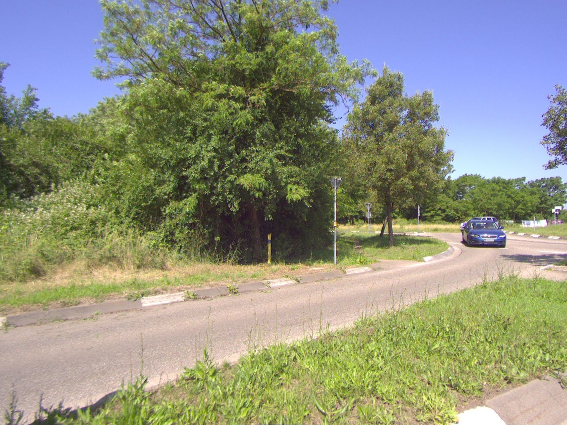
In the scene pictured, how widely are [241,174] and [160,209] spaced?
3.78m

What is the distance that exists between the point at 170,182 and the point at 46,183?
9635 millimetres

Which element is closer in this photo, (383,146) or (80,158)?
(383,146)

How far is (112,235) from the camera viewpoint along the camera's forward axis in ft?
33.1

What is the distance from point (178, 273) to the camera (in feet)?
29.0

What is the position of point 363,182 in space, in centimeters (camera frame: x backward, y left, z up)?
(-1762, -398, 143)

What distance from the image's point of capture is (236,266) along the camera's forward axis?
9974 millimetres

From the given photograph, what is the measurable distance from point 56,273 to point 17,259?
2.71ft

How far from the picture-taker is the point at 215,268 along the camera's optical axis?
376 inches

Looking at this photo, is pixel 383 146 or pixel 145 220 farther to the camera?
pixel 383 146

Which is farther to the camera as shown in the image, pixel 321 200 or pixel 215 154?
pixel 321 200

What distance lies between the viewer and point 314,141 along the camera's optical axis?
44.8 ft

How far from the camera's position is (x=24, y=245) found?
30.3 feet

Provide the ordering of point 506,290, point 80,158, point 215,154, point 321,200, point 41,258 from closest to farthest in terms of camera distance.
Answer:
1. point 506,290
2. point 41,258
3. point 215,154
4. point 321,200
5. point 80,158

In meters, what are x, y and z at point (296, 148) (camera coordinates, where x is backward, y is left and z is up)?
(-11.92, -0.43, 2.10)

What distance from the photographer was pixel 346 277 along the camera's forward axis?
924 cm

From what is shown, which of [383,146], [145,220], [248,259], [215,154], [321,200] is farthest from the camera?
[383,146]

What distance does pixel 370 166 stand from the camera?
18978 mm

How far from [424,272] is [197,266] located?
6332 millimetres

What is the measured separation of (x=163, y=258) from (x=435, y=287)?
7.77m

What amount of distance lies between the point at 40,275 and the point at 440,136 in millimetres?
16056

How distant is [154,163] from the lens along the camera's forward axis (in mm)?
12456

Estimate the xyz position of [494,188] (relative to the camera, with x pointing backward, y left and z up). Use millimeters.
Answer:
(-51843, -30793, 3379)
